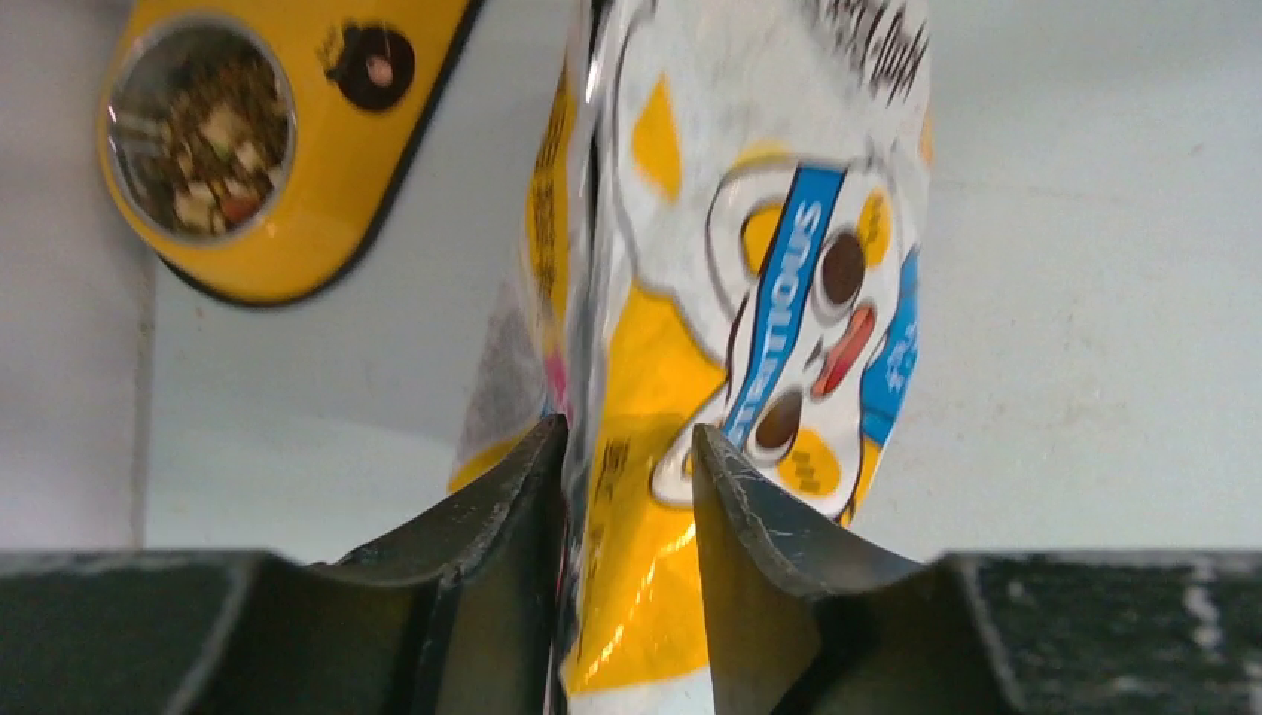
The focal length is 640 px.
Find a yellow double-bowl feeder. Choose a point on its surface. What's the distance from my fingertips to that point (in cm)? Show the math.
Where the fingertips would meet: at (625, 435), depth: about 14.9 cm
Yellow double-bowl feeder: at (270, 103), depth: about 38.8 cm
Ahead = object depth - fingertip depth = 38.8 - 14.9 = 23.9 cm
Right of the fingertips: about -22.1 cm
Down from the fingertips: about -17.4 cm
Distance = sqrt(ahead^2 + right^2 + down^2) = sqrt(23.9^2 + (-22.1)^2 + (-17.4)^2) = 36.9 cm
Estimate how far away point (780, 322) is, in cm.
17.5
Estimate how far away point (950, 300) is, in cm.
34.8
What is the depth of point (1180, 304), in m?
0.33
